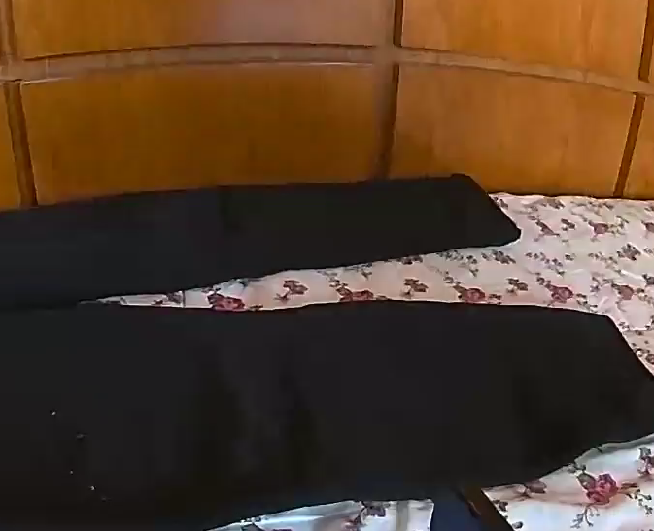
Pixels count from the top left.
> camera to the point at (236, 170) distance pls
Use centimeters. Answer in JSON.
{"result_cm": 61.7}
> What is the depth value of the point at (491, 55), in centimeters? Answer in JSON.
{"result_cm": 63.0}
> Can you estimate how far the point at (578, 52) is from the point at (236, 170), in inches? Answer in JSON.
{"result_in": 17.5}
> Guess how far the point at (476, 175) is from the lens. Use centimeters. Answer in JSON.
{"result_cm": 70.2}
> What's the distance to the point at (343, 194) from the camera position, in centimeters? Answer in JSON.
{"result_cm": 58.1}
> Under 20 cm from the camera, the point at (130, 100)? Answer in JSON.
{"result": false}
